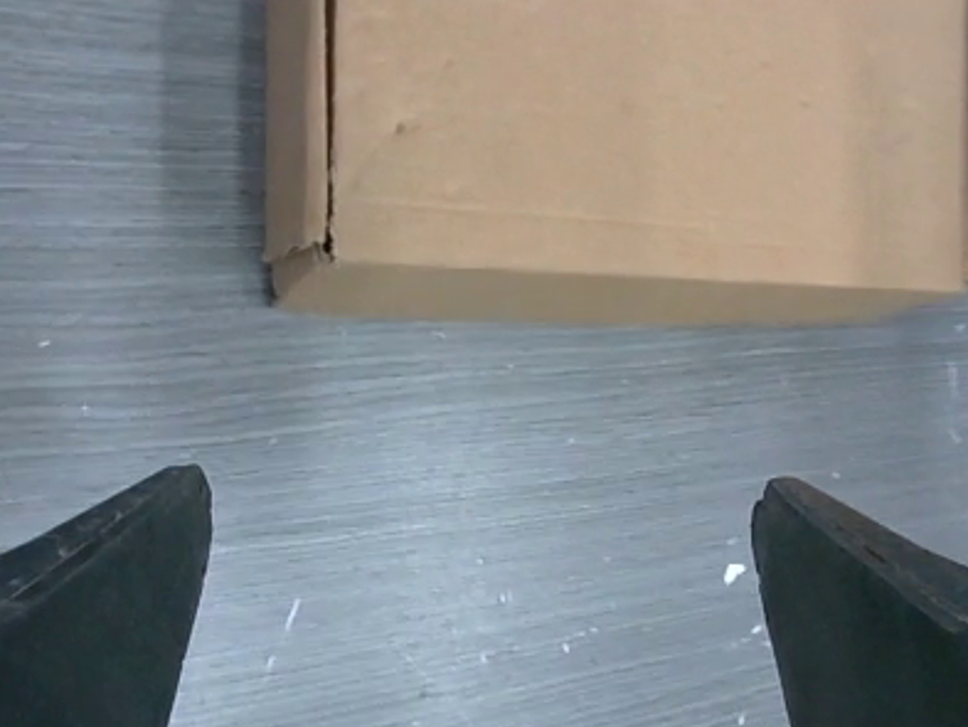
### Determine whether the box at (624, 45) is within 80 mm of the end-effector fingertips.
no

